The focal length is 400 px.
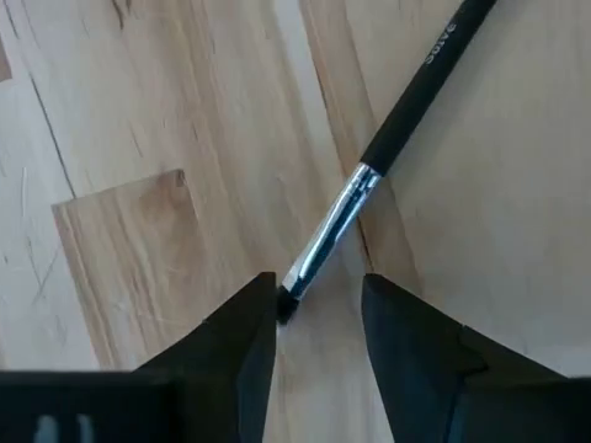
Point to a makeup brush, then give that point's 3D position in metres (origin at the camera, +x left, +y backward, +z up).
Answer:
(410, 105), at (-0.031, -0.107, 0.031)

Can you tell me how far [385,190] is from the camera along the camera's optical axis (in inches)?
4.45

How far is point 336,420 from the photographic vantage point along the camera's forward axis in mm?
119

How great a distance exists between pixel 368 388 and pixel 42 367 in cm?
10.3

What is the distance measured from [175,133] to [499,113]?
9.1cm

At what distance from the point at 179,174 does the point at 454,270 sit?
8.4cm

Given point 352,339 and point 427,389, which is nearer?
point 427,389

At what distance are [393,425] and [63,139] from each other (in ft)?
0.389

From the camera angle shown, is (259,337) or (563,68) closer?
(259,337)

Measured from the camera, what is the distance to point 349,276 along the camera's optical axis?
0.116m

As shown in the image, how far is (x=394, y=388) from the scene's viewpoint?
3.25 inches

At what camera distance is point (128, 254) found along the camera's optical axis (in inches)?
4.73

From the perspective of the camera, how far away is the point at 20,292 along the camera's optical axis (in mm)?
124

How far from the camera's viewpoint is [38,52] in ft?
0.384

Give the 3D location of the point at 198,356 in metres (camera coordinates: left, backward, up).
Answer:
(0.015, -0.061, -0.021)

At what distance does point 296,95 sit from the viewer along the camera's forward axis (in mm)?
113

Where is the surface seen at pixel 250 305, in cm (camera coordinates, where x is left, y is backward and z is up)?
(0.9, -8.2, -1.7)

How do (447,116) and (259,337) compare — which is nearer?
(259,337)
